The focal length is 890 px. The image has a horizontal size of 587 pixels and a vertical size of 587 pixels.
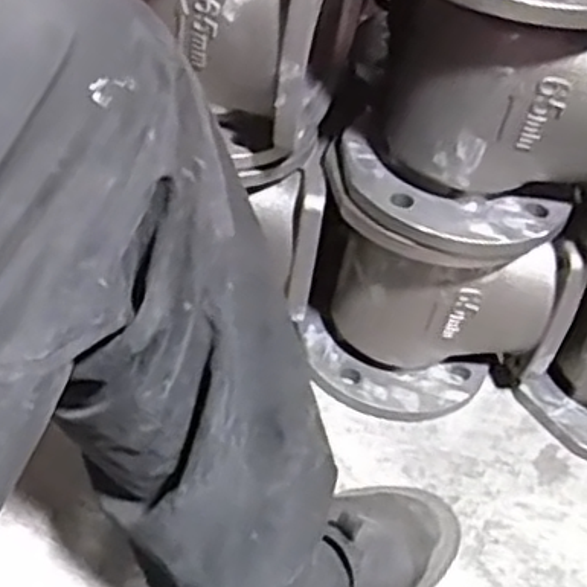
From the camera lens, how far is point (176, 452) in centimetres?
45.9

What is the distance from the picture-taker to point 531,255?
71.0 centimetres

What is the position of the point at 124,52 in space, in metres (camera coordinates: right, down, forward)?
(-0.066, -0.094, 0.339)

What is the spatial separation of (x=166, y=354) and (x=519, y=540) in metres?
0.426

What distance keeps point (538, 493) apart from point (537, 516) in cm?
2.1

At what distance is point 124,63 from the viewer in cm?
33.6

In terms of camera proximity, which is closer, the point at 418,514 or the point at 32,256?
the point at 32,256

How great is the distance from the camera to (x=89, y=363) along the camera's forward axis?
0.381 m

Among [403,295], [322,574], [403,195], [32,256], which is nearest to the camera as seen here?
[32,256]

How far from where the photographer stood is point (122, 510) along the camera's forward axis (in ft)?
1.687

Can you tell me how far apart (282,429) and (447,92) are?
25.7 cm

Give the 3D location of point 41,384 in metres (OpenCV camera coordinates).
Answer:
(-0.096, 0.034, 0.337)

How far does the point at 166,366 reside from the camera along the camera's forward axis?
0.403m

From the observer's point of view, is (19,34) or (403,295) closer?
(19,34)

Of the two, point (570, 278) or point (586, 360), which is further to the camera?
point (586, 360)

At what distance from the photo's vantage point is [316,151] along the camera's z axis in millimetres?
751

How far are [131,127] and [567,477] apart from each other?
22.02 inches

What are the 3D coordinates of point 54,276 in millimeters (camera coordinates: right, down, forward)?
(-89, -6, 328)

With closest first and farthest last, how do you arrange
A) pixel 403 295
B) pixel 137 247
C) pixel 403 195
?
pixel 137 247 < pixel 403 195 < pixel 403 295

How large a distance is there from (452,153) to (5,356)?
15.46 inches

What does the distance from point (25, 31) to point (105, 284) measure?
0.334 feet

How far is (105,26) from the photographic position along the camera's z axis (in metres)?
0.342

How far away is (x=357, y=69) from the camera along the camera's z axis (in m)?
0.813
